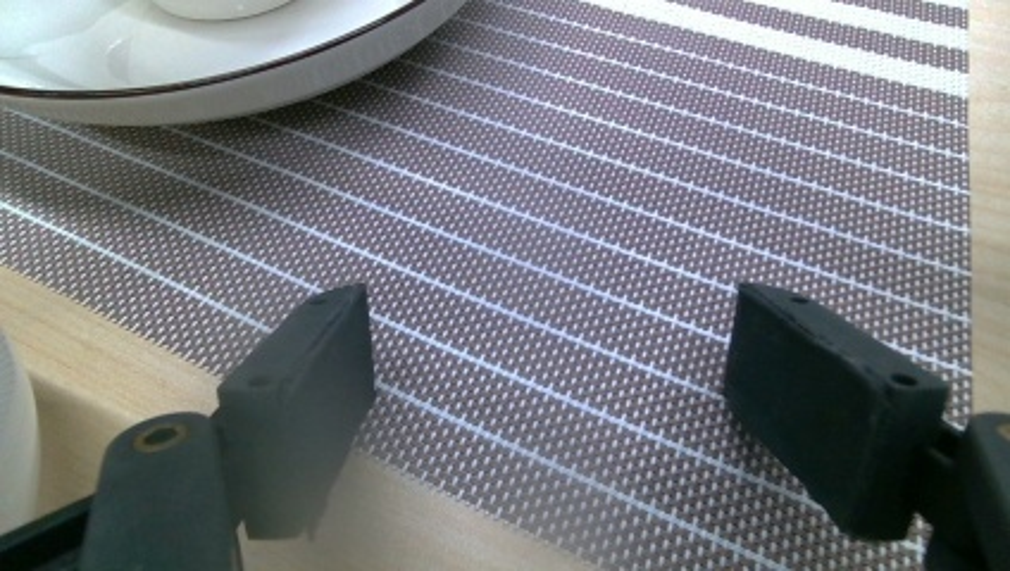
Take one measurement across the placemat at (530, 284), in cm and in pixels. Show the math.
Actual span ≈ 21.0 cm
Edge pixels: (46, 284), (968, 284)
Span in the image = 968 - 46 = 922 px
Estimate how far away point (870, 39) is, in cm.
15.9
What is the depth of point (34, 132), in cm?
14.3
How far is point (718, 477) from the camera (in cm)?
9.6
